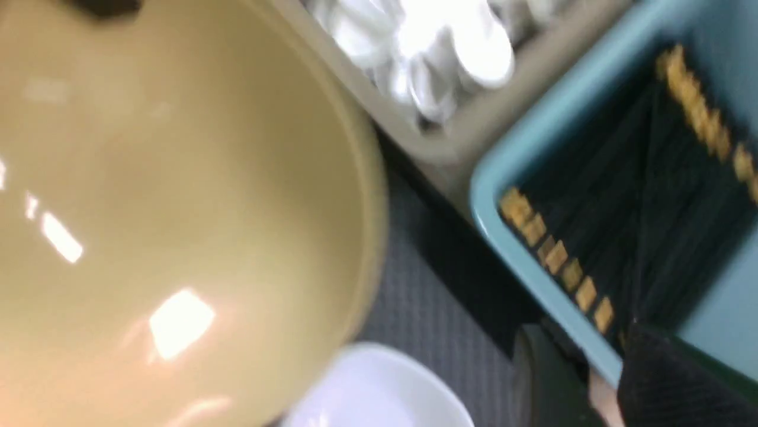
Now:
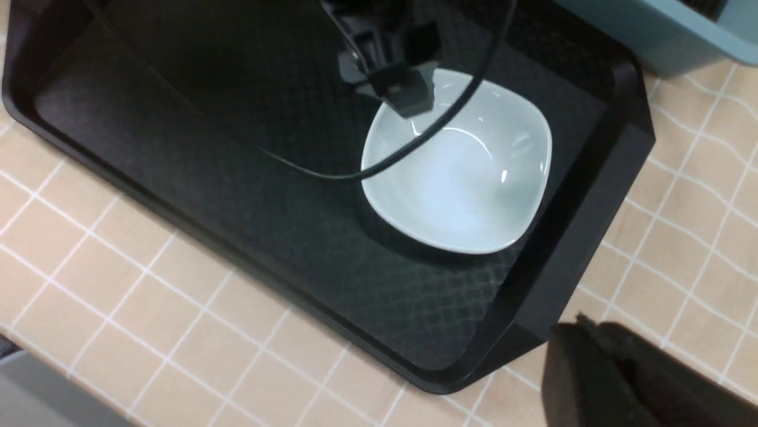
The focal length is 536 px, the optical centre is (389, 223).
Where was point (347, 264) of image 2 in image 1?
out of view
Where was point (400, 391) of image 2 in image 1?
out of view
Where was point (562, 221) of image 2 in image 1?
out of view
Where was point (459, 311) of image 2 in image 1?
out of view
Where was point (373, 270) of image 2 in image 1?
out of view
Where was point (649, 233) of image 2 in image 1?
out of view
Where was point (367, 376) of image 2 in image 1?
out of view
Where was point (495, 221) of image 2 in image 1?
out of view
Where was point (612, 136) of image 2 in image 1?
out of view
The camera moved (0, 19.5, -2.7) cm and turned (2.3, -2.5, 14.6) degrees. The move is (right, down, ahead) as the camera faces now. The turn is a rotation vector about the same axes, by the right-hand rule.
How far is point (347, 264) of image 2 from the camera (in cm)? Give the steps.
Same point in image 1: out of view, so can't triangulate
Depth ≈ 37.9 cm
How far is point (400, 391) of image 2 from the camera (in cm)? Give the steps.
Same point in image 1: out of view, so can't triangulate
Depth ≈ 36.5 cm
